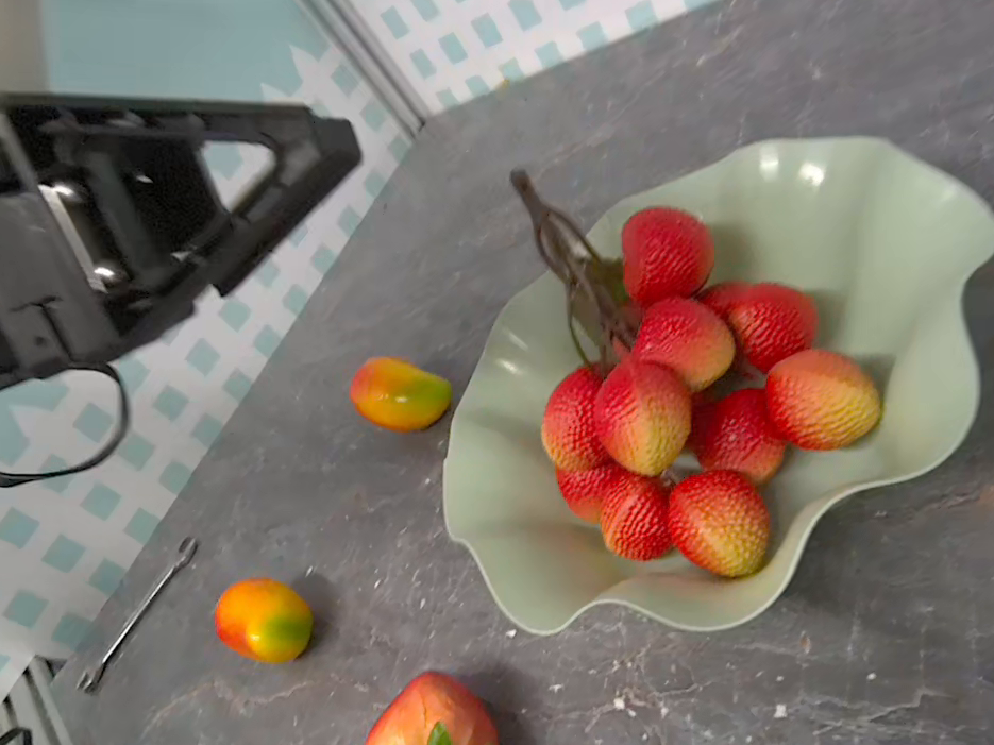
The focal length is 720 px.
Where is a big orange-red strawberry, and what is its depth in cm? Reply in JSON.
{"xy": [670, 250], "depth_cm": 29.4}
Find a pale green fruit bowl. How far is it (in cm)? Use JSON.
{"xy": [840, 219], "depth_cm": 29.4}
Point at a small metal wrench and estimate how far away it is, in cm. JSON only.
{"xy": [187, 546], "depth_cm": 63.2}
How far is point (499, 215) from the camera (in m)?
0.599
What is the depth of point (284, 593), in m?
0.439
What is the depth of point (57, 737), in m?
0.602
